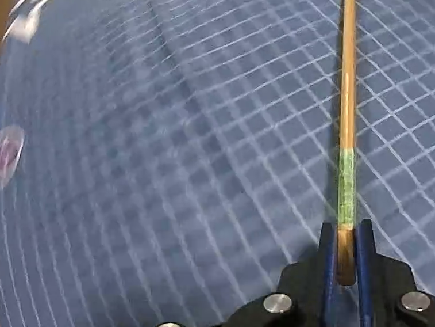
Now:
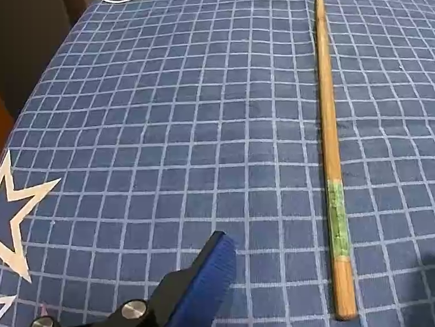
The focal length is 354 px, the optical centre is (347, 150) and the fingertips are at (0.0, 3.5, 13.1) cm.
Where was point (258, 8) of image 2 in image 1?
[146, 121]
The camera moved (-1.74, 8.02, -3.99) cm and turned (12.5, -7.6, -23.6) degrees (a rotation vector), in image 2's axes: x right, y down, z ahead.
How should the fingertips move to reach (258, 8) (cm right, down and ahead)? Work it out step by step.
Same point in image 1: (146, 121)
Lens distortion: significant, but it mostly cancels in the depth
With the camera's turn undone = (146, 121) rotated by (-12.5, 7.6, 23.6) degrees = (216, 132)
Disparity in y = 132 − 8 = 124 px
Pixels from centre = 132 − 150 = -18 px
Depth = (focal length × move down − pixels from centre × move ahead) ÷ disparity = (354 × 8.02 − (-18) × (-3.99)) ÷ 124 = (2839.08 − 71.82) ÷ 124 = 2767.26 ÷ 124 = 22.3 cm
Right of the camera ≈ -6.1 cm
Down from the camera ≈ -9.7 cm
Offset = (right, down, depth) − fingertips = (-6.1, -9.7, 22.3) − (0.0, 3.5, 13.1) = (-6.1, -13.2, 9.2) cm
Between the fingers? no
